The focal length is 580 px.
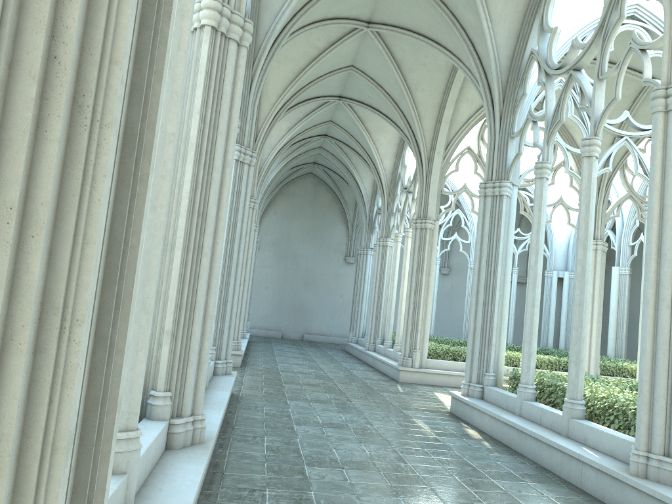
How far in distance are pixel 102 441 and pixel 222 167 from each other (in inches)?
147

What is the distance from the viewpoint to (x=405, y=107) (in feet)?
47.9

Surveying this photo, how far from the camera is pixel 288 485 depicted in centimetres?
514

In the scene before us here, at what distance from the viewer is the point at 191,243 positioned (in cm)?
477

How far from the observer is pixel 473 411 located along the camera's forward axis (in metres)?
9.21

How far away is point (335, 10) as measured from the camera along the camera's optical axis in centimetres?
1132

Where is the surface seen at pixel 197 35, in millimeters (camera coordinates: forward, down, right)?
(4913, -1826, -1172)

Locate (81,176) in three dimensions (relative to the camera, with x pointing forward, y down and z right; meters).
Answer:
(1.18, -0.15, -0.52)

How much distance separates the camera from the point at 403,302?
16.3 m

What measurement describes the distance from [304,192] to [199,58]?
73.8 ft

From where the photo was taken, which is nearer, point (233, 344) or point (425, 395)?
point (425, 395)

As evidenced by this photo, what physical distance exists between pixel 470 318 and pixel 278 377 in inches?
184

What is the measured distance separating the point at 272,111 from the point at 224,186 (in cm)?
947

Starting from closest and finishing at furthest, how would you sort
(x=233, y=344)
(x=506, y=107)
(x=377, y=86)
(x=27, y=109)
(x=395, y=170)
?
1. (x=27, y=109)
2. (x=506, y=107)
3. (x=233, y=344)
4. (x=377, y=86)
5. (x=395, y=170)

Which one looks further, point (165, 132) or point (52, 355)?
point (165, 132)

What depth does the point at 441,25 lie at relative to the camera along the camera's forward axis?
35.9 ft

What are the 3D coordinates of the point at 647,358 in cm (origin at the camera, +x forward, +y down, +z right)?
(543, 99, 290)

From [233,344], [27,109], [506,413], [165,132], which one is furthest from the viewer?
[233,344]

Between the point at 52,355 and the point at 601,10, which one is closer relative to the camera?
the point at 52,355

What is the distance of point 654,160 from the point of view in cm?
563

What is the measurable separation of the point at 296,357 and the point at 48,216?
16984 millimetres

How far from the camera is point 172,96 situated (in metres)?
3.41

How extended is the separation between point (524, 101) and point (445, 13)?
6.96 ft
